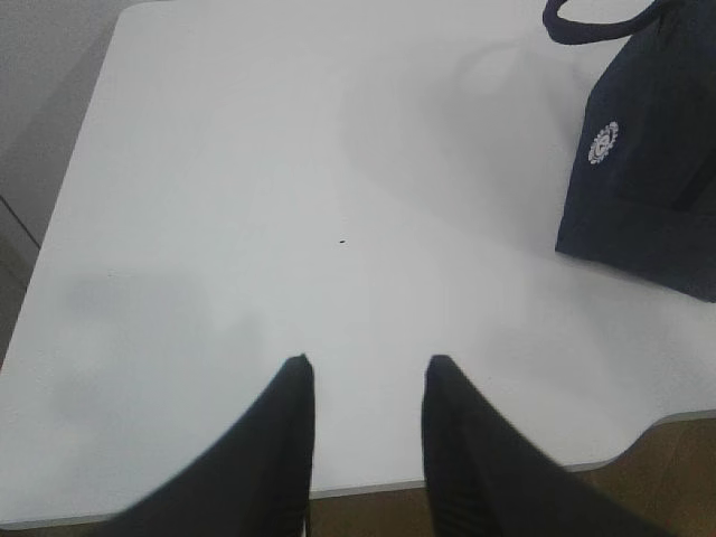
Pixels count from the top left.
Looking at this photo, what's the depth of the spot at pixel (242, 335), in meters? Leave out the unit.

0.407

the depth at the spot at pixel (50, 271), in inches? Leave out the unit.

17.5

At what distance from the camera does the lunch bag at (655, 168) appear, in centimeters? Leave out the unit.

34.0

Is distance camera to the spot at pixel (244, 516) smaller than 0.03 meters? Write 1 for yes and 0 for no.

0

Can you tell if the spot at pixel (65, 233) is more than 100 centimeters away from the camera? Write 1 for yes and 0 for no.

0

